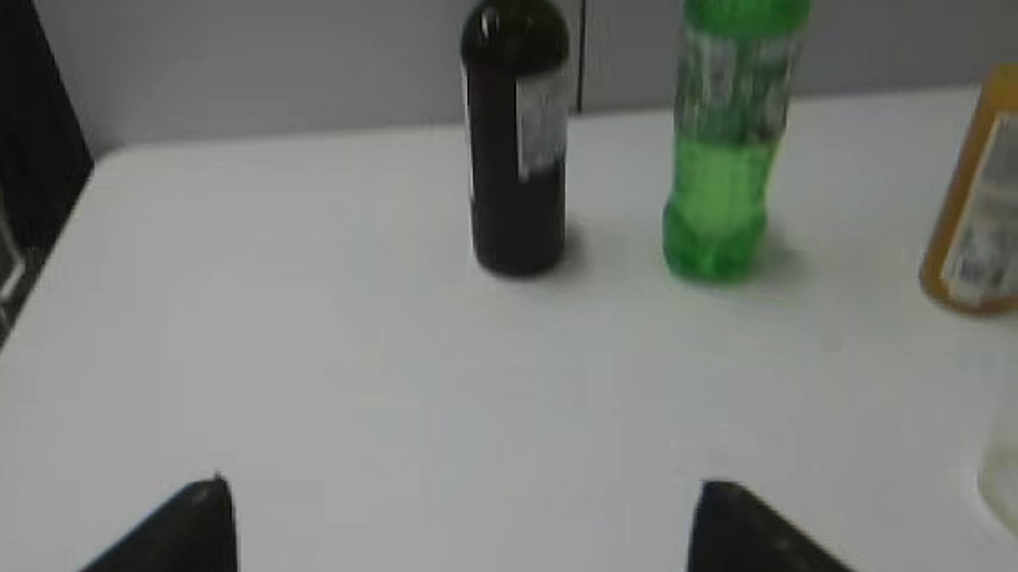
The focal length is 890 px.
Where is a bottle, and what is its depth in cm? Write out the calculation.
Pixel: (747, 2)
Endpoints: (679, 84), (788, 95)
Span in pixels = √((788 − 679)² + (95 − 84)²) = 110 px
Actual span ≈ 5.8 cm
Distance = focal length × actual span / span in pixels = 890 × 5.8 / 110 = 46.9 cm
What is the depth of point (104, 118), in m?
0.726
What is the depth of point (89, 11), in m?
0.671
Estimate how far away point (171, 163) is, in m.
0.752
